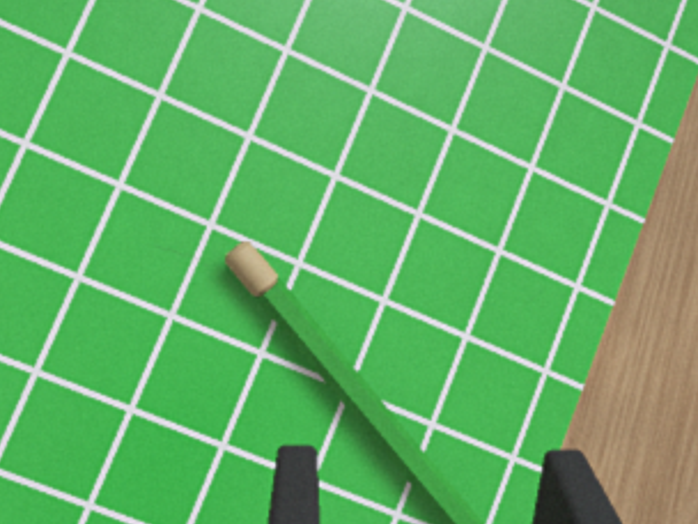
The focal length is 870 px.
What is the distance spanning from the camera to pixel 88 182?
192mm

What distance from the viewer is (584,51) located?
8.85 inches

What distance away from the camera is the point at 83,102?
0.630 ft

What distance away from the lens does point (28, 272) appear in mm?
189

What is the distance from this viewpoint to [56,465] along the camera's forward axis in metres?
0.191

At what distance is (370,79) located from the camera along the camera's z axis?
21.0 centimetres

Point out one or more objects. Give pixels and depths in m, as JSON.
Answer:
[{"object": "pencil", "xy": [384, 428], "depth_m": 0.204}]

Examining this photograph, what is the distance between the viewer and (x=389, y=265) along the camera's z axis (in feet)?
0.693

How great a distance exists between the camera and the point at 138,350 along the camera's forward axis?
0.196 metres
